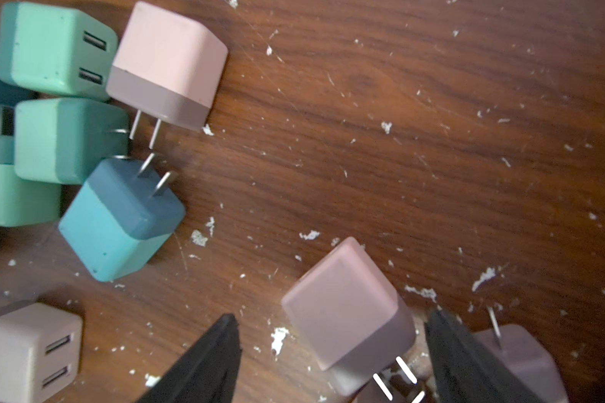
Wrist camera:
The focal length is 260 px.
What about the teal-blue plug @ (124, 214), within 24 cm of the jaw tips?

yes

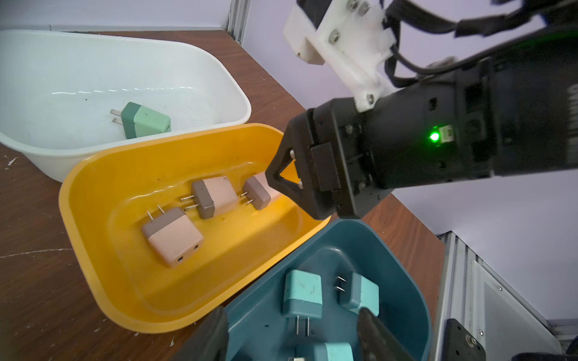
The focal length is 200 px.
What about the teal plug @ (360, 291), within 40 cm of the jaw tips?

yes

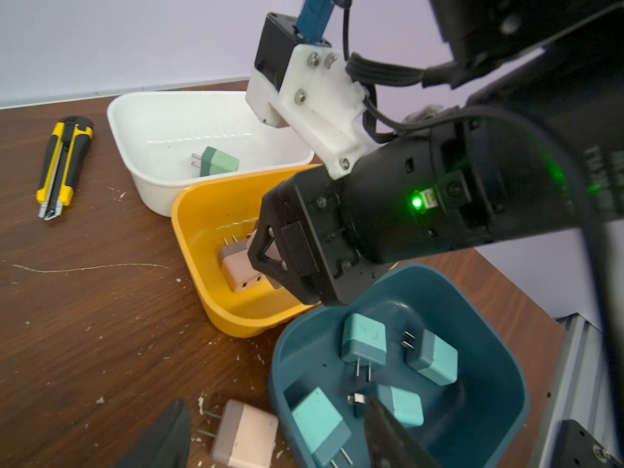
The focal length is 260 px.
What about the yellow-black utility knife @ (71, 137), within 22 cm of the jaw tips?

no

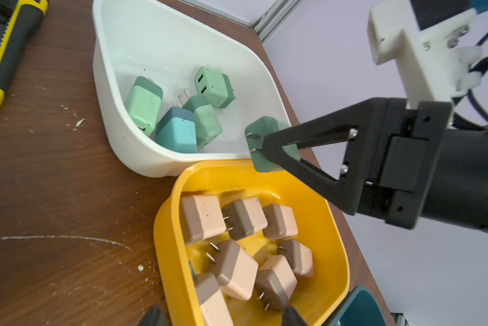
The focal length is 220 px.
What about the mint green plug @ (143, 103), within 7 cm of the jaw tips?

no

